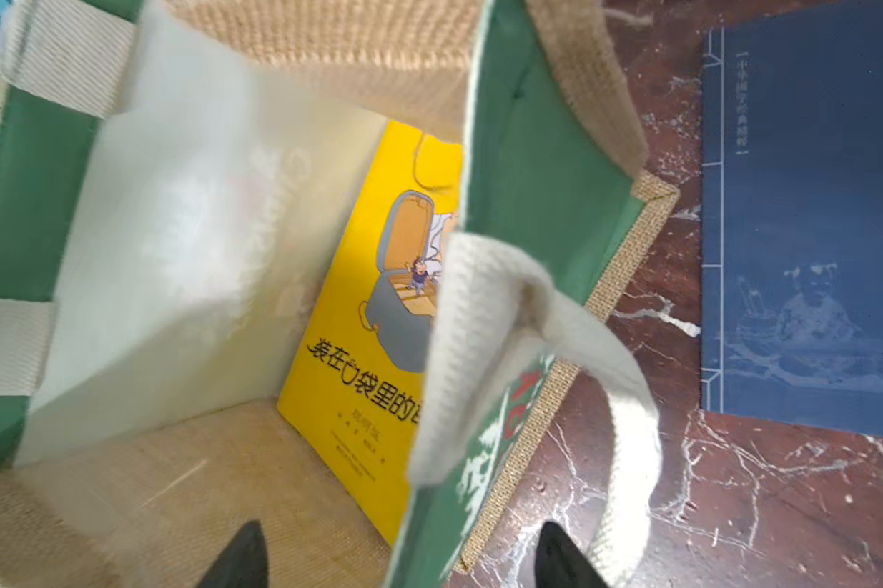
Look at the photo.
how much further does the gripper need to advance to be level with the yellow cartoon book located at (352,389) Around 18.7 cm forward.
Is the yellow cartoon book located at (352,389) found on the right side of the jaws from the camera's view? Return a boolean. false
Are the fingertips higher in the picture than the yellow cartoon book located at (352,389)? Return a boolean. False.
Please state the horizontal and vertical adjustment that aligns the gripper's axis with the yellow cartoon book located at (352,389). Go 3.0 cm left and 11.8 cm down.
